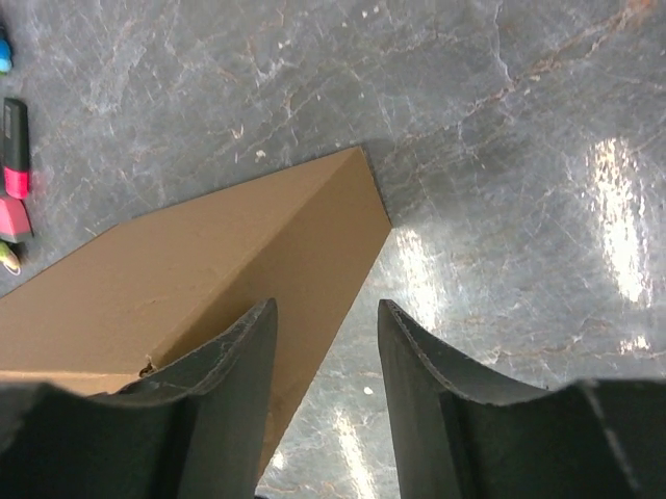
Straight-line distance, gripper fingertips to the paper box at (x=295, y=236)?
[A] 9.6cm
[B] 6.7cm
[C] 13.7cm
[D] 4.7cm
[D]
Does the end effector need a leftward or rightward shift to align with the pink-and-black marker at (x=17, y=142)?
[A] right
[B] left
[B]
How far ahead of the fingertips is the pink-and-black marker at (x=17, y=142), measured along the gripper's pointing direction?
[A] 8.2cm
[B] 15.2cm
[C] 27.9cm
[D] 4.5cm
[C]
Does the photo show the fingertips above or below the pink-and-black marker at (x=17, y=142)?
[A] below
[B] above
[A]
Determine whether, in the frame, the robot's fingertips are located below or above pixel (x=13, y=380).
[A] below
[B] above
[B]
